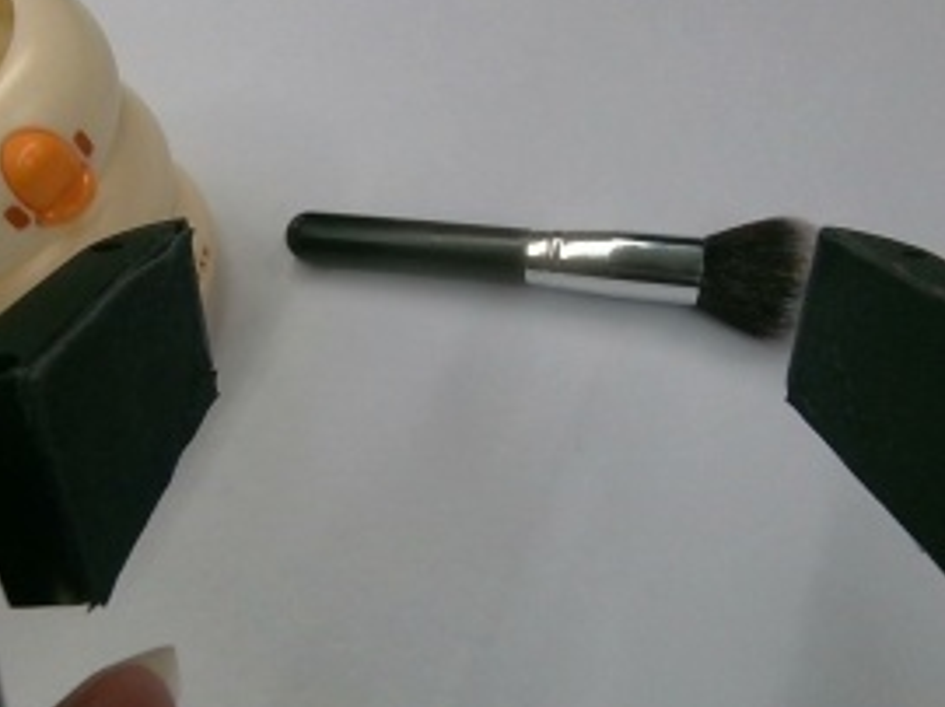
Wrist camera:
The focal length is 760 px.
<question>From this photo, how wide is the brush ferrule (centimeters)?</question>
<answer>1.6 centimeters</answer>
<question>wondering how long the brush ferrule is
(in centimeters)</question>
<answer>5.1 centimeters</answer>
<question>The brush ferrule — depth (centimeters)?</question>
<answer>22.0 centimeters</answer>
